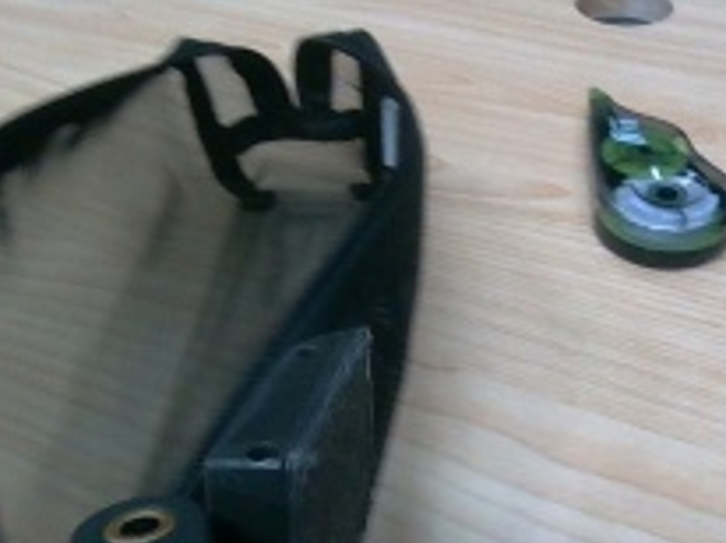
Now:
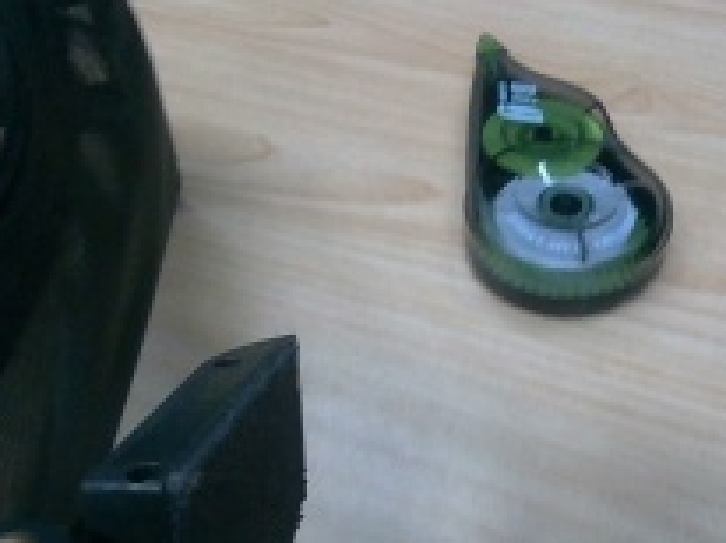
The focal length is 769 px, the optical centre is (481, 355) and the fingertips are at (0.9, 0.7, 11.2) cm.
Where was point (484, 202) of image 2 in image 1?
[608, 192]
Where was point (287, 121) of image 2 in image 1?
[450, 146]
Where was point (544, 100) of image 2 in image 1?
[643, 129]
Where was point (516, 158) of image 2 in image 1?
[627, 165]
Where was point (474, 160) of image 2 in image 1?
[594, 169]
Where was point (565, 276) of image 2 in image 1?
[670, 237]
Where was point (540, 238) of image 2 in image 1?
[652, 210]
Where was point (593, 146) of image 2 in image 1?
[682, 157]
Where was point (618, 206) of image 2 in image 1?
[704, 194]
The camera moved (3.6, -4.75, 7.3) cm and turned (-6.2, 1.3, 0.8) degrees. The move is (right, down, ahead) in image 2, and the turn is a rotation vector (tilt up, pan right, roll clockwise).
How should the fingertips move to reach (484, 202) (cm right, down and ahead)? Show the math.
Match in image 1: (608, 192)
Lens distortion: small
Corrected for the turn = (608, 192) rotated by (6.2, -1.3, -0.8) degrees = (591, 102)
Disparity in x = 591 - 484 = 107 px
Pixels from centre = 591 - 481 = 110 px
Depth = (focal length * move right - pixels from centre * move ahead) / disparity = (769 * 3.6 - 110 * 7.3) / 107 = (2768.4 - 803) / 107 = 1965.4 / 107 = 18.4 cm
Right of the camera = (x - centre x) * depth / focal length = (484 - 481) * 18.4 / 769 = 0.1 cm
Down from the camera = (y - centre y) * depth / focal length = (202 - 355) * 18.4 / 769 = -3.7 cm
From the fingertips = (right, down, depth) - fingertips = (0.1, -3.7, 18.4) - (0.9, 0.7, 11.2) = (-0.8, -4.4, 7.2) cm
Between the fingers? no
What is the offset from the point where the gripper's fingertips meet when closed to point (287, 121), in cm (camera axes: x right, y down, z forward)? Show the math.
Match in image 1: (450, 146)
Lens distortion: small
Corrected for the turn = (450, 146) rotated by (6.2, -1.3, -0.8) degrees = (427, 54)
Disparity in x = 427 - 287 = 140 px
Pixels from centre = 427 - 481 = -54 px
Depth = (focal length * move right - pixels from centre * move ahead) / disparity = (769 * 3.6 - (-54) * 7.3) / 140 = (2768.4 - (-394.2)) / 140 = 3162.6 / 140 = 22.6 cm
Right of the camera = (x - centre x) * depth / focal length = (287 - 481) * 22.6 / 769 = -5.7 cm
Down from the camera = (y - centre y) * depth / focal length = (121 - 355) * 22.6 / 769 = -6.9 cm
From the fingertips = (right, down, depth) - fingertips = (-5.7, -6.9, 22.6) - (0.9, 0.7, 11.2) = (-6.6, -7.6, 11.4) cm
Between the fingers? no
